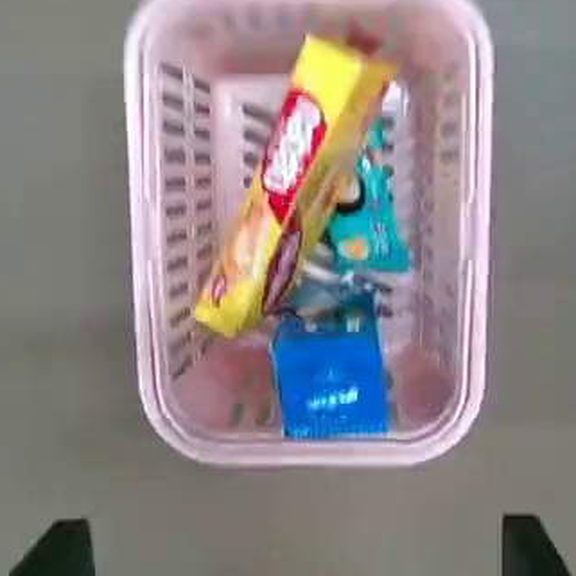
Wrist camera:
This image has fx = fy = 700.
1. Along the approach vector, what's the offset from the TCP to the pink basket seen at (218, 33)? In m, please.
Approx. 0.301 metres.
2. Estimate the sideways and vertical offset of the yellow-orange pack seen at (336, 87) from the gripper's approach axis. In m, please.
It's 0.005 metres to the right and 0.135 metres up in the gripper's frame.
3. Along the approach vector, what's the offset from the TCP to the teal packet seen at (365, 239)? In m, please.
Approx. 0.354 metres.
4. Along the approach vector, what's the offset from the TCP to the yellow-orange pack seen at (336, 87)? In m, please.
Approx. 0.259 metres.
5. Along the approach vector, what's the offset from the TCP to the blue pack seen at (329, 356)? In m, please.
Approx. 0.214 metres.
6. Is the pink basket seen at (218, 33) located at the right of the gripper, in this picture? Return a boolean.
false
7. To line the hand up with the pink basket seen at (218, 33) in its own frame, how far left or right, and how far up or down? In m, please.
To line the gripper up with the pink basket seen at (218, 33) in its own frame, it should move 0.070 metres to the left and 0.174 metres up.
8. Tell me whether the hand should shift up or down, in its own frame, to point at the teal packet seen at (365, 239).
In the gripper's own frame, pointing straight at the teal packet seen at (365, 239) requires the gripper to move up.
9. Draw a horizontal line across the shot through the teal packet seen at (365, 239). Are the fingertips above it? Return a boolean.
False.
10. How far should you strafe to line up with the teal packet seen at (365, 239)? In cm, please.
Something like 2.4 centimetres to the right.
